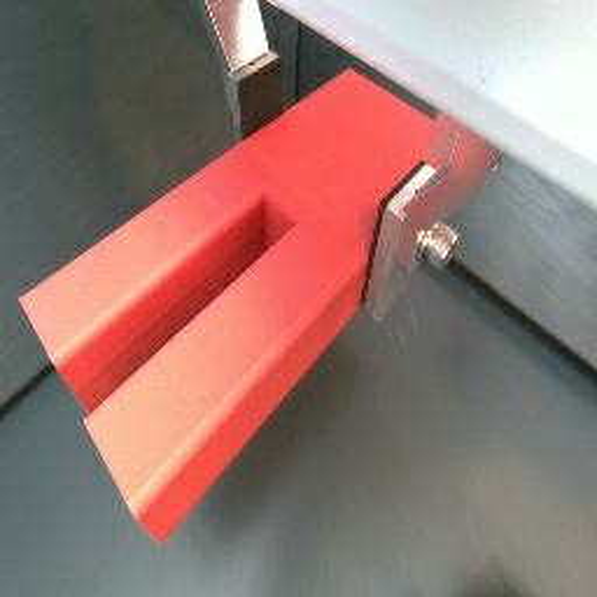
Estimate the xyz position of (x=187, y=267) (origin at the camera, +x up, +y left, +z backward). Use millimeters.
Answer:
(9, 37, -131)

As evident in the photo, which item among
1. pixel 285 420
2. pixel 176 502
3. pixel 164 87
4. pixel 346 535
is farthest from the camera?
pixel 164 87

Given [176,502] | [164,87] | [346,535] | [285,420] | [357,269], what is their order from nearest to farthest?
[176,502]
[357,269]
[346,535]
[285,420]
[164,87]

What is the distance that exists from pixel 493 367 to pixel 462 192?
0.443ft

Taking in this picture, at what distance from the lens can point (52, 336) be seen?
110 millimetres

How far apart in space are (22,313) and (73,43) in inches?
4.27

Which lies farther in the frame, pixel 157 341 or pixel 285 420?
pixel 285 420

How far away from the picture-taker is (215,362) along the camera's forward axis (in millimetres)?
109

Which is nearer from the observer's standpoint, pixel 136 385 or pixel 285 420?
pixel 136 385

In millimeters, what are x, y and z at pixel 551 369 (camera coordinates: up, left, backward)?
(-31, -155, -215)

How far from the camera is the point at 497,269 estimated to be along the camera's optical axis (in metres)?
0.223

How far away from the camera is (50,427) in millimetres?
186

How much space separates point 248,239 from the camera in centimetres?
15.0

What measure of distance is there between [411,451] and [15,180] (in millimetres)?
225

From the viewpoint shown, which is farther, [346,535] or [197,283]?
[346,535]

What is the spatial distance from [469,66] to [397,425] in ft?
0.521

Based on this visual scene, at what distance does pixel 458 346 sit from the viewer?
0.717ft

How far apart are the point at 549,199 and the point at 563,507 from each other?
0.415 ft

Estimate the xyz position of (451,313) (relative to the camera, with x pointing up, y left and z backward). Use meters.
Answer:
(-0.006, -0.100, -0.228)

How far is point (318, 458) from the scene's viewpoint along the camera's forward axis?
0.613 ft

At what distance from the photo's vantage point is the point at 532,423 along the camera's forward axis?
20.0 cm

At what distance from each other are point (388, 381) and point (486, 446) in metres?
0.056

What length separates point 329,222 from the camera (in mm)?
139
